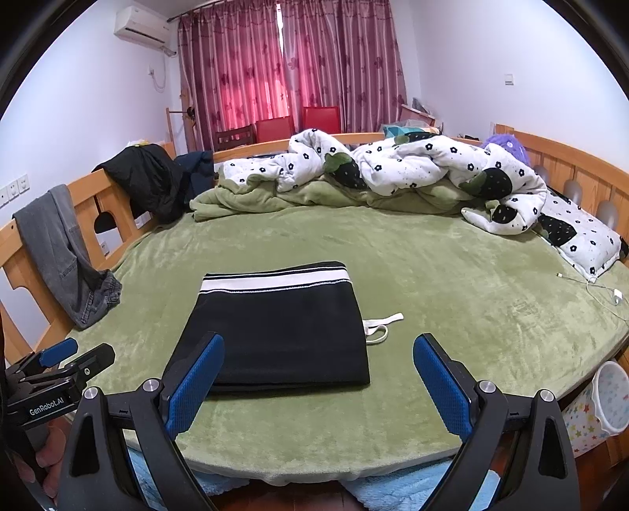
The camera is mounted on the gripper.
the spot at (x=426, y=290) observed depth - 48.3 cm
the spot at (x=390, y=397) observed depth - 30.0 cm
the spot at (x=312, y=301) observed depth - 41.9 cm
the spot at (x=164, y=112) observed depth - 171.1 cm
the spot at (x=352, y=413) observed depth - 28.8 cm
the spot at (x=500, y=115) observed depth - 102.9 cm
